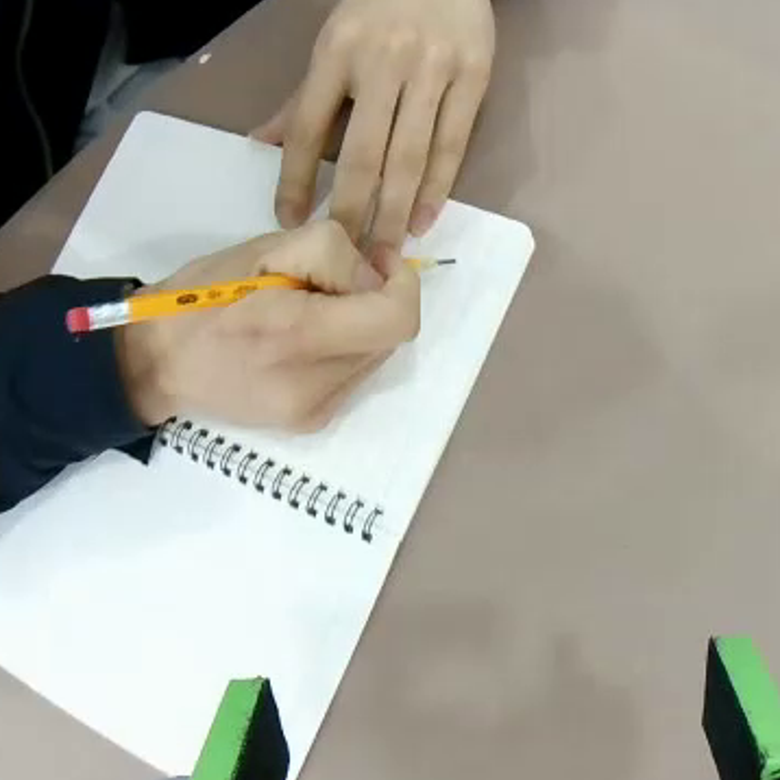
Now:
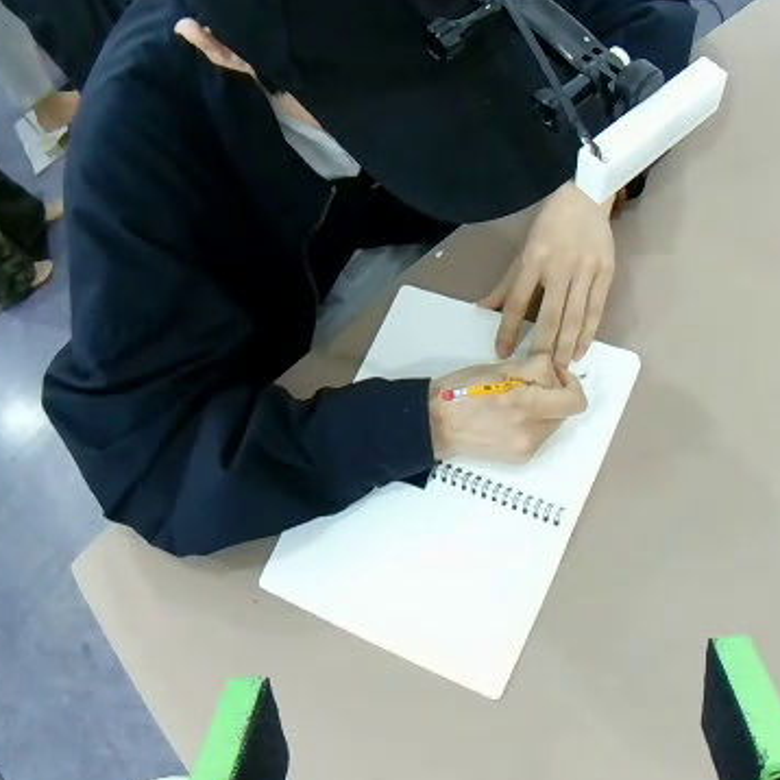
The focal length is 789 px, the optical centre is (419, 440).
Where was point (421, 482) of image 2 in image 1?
[142, 453]
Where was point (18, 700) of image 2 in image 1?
out of view
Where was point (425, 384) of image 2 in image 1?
[121, 288]
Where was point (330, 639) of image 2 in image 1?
[22, 705]
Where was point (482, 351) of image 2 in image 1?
[255, 221]
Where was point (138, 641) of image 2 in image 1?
out of view
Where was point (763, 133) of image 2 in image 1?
out of view
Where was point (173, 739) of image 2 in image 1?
out of view
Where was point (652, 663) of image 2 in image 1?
out of view
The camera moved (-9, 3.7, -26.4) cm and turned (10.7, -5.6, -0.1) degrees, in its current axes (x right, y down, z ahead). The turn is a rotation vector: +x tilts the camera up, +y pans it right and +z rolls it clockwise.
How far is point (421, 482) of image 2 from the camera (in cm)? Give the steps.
Same point in image 1: (142, 453)
Lens distortion: too large to triangulate
Depth by eye ≈ 60.0 cm
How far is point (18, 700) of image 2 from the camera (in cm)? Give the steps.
Same point in image 1: out of view, so can't triangulate
Depth by eye ≈ 158.2 cm
